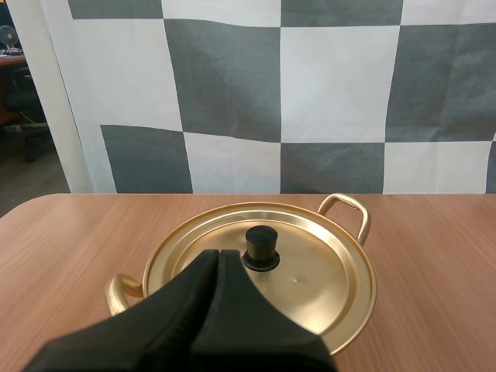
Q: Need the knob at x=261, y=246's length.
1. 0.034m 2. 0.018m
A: 1
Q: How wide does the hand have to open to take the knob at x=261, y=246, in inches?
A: 0.8in
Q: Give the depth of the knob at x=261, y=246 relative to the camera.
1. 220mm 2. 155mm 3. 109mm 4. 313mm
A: 1
